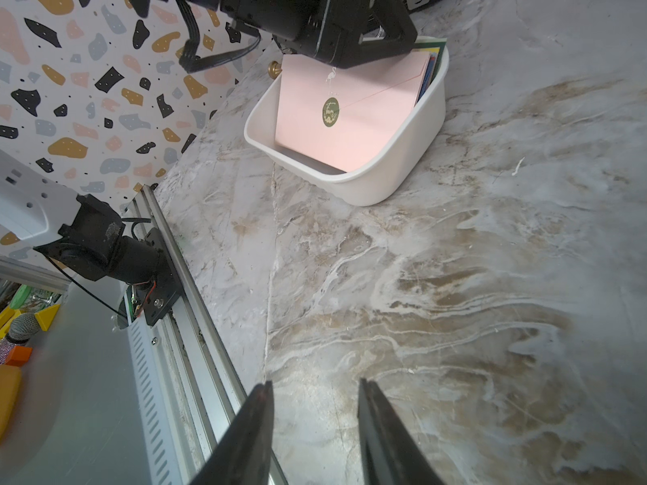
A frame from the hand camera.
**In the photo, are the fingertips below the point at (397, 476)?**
No.

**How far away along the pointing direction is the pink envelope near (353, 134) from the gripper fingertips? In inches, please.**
It's 10.2 in.

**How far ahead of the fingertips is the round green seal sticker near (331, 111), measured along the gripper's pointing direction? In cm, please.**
It's 28.8 cm.

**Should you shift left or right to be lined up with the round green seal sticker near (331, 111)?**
Pretty sure it's right.

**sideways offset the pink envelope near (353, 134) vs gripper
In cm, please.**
Roughly 3.9 cm right for the pink envelope near (353, 134).

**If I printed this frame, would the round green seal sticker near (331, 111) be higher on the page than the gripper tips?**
Yes.

